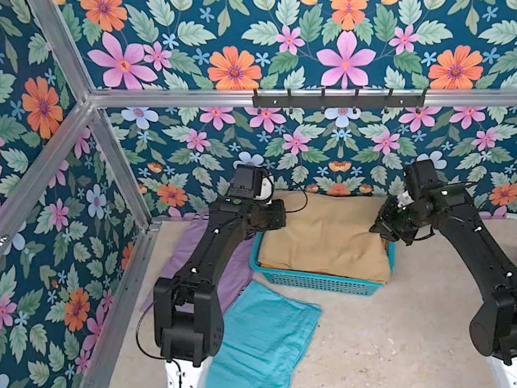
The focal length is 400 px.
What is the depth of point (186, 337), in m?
0.62
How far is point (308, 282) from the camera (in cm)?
102.4
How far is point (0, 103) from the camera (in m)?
0.72
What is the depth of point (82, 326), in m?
0.97
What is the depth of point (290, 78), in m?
0.93
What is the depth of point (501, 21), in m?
0.84
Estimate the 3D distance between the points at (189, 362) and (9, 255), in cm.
42.3
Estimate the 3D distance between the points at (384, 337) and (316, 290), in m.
0.21
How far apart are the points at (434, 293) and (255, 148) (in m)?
0.61
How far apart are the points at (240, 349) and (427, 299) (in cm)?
48.8
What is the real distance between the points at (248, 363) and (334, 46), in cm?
72.3
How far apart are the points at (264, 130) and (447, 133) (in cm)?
47.4
